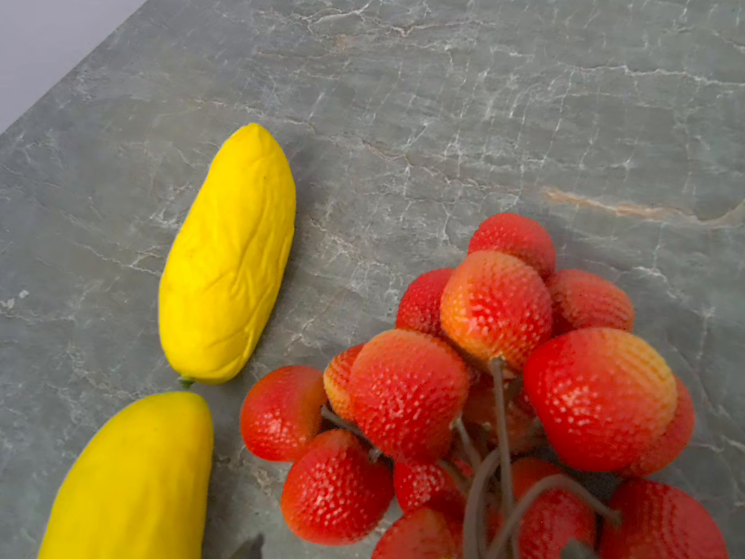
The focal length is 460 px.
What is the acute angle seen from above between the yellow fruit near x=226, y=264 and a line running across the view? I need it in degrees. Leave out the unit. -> 74
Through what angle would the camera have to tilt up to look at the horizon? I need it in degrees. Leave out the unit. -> 56
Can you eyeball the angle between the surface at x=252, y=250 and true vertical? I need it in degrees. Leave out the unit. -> 25
